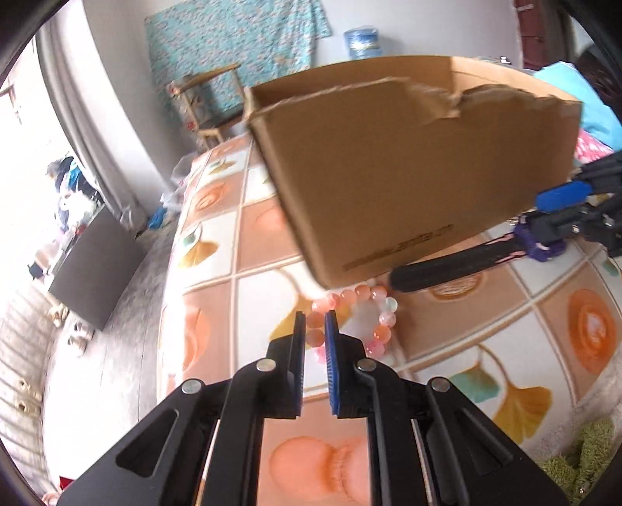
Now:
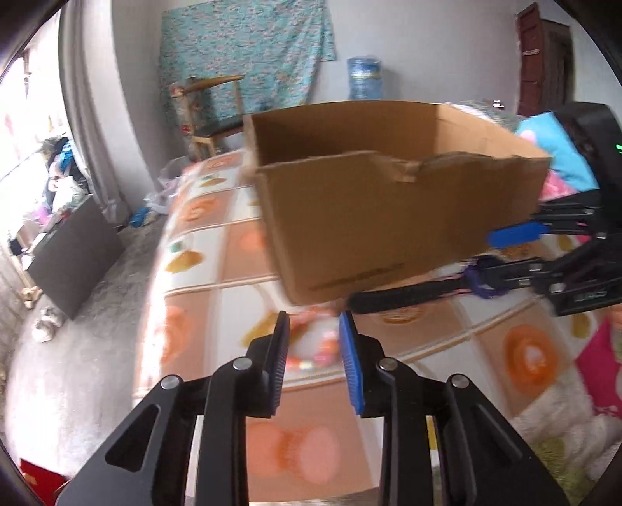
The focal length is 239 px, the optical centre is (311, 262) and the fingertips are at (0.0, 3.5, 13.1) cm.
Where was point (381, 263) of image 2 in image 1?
[424, 228]
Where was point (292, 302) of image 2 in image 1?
[323, 286]
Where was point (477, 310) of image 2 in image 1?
[535, 276]
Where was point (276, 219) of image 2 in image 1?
[287, 176]
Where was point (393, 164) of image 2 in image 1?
[432, 94]
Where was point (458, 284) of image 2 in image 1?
[512, 246]
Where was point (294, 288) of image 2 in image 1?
[324, 268]
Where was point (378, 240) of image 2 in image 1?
[418, 195]
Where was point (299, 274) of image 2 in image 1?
[327, 251]
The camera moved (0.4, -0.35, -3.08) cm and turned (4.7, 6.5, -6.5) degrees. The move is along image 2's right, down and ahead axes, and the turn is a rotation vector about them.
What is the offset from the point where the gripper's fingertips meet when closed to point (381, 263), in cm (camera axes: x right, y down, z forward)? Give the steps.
Match in image 1: (424, 228)
Lens distortion: too large to triangulate
Estimated depth: about 16.3 cm
Right of the camera = (x - centre x) * depth / focal length = (381 - 311) * 16.3 / 239 = 4.8 cm
Down from the camera = (y - centre y) * depth / focal length = (263 - 262) * 16.3 / 239 = 0.1 cm
From the fingertips = (right, down, depth) - fingertips = (4.8, 0.1, 16.3) - (0.0, 3.5, 13.1) = (4.8, -3.4, 3.2) cm
Between the fingers? no
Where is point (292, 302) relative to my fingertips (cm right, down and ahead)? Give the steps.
Match in image 1: (323, 286)
Lens distortion: small
With the camera's turn undone = (323, 286) rotated by (-4.7, -6.5, 6.5) degrees = (292, 306)
Disparity in y = 306 - 302 = 4 px, too small to triangulate
Estimated depth: about 17.2 cm
Right of the camera = (x - centre x) * depth / focal length = (292 - 311) * 17.2 / 239 = -1.4 cm
Down from the camera = (y - centre y) * depth / focal length = (302 - 262) * 17.2 / 239 = 2.9 cm
From the fingertips = (right, down, depth) - fingertips = (-1.4, 2.9, 17.2) - (0.0, 3.5, 13.1) = (-1.4, -0.6, 4.1) cm
Between the fingers? no
